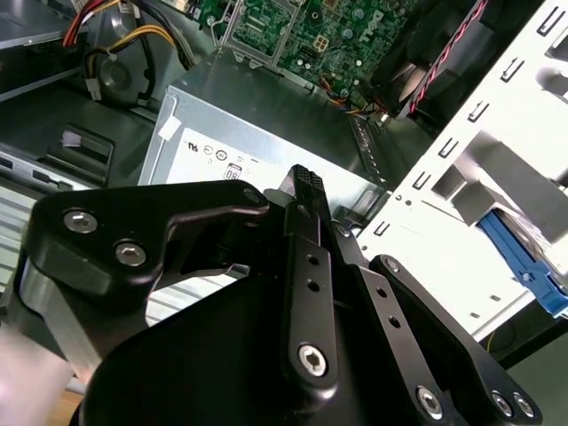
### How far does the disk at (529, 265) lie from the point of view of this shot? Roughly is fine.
about 29 centimetres

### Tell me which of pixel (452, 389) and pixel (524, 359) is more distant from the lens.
pixel (524, 359)

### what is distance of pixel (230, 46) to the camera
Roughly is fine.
about 28 centimetres

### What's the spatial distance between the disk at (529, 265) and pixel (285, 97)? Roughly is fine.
about 25 centimetres

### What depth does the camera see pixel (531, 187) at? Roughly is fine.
about 29 centimetres

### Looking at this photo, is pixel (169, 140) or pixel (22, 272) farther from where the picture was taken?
pixel (169, 140)

